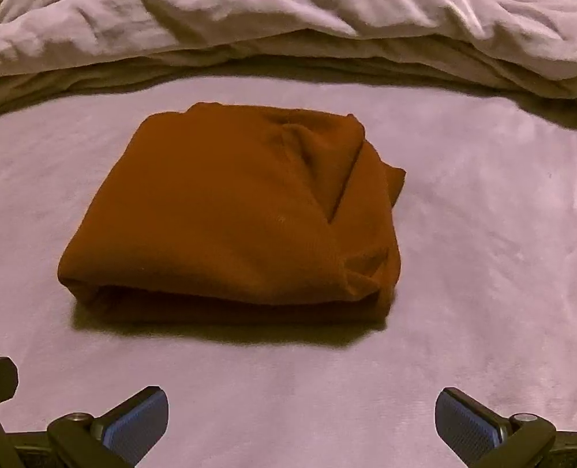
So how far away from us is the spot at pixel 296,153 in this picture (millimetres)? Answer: The camera is 379 millimetres from the spot at pixel 296,153.
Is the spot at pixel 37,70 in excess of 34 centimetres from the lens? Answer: yes
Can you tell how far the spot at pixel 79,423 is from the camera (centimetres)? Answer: Maybe 8.1 centimetres.
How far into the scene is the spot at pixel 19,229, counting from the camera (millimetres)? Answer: The camera is 386 millimetres from the spot at pixel 19,229.
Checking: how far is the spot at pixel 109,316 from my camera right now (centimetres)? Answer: About 29.3 centimetres.
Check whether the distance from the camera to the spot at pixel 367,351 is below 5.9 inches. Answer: no
